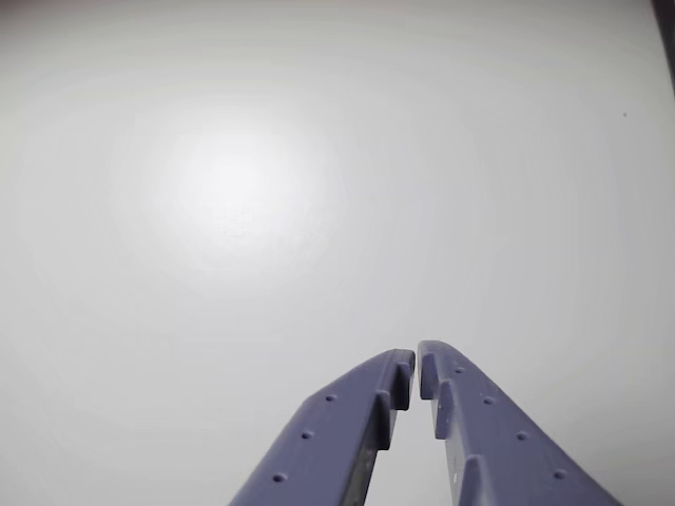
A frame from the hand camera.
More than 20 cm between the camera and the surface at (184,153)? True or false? true
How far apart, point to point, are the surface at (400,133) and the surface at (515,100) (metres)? ~0.071 m
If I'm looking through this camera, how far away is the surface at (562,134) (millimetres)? ~315 mm
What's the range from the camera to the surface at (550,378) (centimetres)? ~30.0 cm
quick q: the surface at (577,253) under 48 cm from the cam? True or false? true
